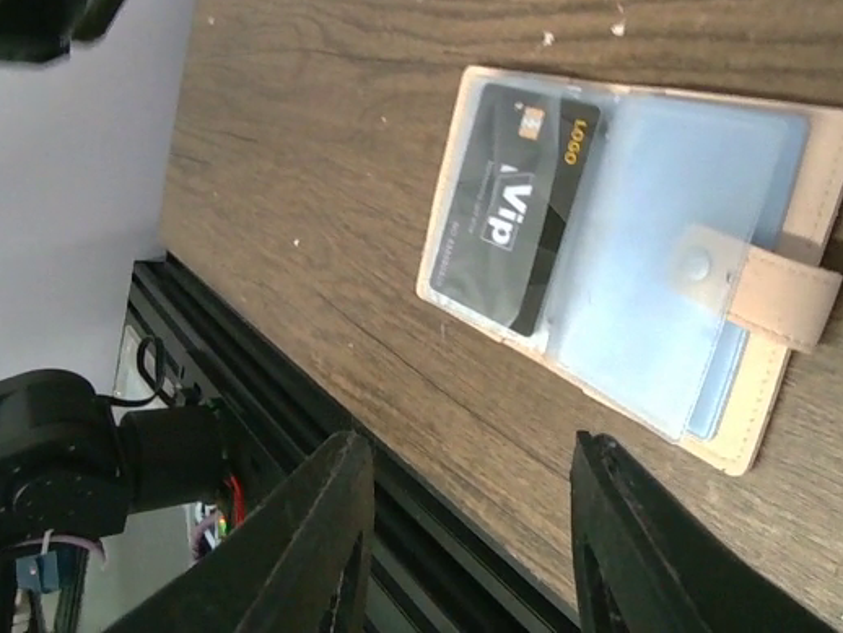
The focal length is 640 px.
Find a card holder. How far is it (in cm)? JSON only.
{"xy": [637, 251], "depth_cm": 20.2}
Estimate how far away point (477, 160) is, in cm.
25.0
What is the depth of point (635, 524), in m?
0.07
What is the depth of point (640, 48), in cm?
21.7
